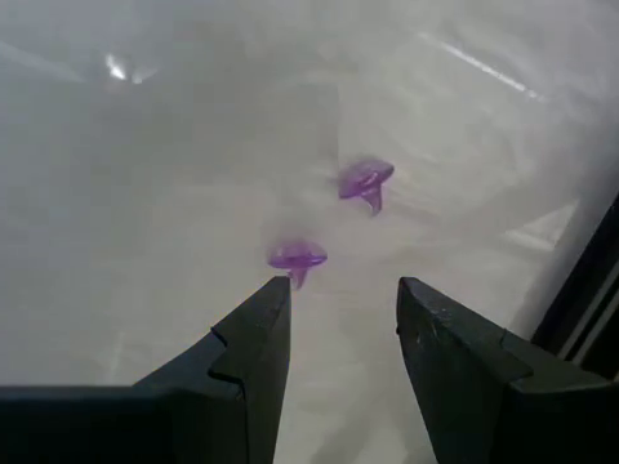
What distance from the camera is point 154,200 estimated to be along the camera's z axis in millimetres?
157

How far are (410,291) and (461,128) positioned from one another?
109 mm

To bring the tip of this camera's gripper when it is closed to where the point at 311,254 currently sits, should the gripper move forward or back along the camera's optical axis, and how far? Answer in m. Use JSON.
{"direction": "forward", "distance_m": 0.073}

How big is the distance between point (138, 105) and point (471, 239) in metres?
0.157

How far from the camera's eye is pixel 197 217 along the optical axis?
0.538 ft

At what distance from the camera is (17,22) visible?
0.415ft

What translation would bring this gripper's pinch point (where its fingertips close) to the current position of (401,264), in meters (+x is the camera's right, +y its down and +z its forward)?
(0.031, -0.002, 0.088)

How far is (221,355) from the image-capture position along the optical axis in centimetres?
6.6

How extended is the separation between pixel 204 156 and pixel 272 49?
4.5cm

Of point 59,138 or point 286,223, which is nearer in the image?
point 59,138

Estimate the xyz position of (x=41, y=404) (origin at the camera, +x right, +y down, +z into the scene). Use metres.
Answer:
(-0.022, 0.014, 0.034)

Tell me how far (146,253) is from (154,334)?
3.9cm

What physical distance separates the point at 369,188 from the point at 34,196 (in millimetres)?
126

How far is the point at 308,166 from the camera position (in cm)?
16.7

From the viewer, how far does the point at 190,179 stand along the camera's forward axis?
158 millimetres

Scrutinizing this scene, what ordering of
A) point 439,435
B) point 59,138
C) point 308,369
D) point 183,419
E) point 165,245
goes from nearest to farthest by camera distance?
point 183,419 → point 439,435 → point 59,138 → point 165,245 → point 308,369

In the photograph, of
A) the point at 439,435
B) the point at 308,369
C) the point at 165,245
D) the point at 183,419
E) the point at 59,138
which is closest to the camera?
the point at 183,419

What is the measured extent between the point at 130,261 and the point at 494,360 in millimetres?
141

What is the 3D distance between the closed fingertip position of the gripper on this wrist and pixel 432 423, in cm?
3.4

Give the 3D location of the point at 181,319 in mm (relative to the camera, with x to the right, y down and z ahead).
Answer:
(-55, 37, 180)

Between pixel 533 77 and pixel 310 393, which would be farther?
pixel 310 393

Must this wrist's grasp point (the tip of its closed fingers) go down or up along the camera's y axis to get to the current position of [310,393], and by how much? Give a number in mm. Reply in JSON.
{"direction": "down", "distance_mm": 65}

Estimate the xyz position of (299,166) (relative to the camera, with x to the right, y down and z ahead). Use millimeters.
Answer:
(-4, -26, 166)

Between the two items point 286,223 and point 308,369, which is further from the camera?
point 308,369

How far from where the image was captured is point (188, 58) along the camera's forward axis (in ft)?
0.463

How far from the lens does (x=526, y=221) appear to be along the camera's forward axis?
0.207 metres

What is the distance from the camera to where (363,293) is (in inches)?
7.78
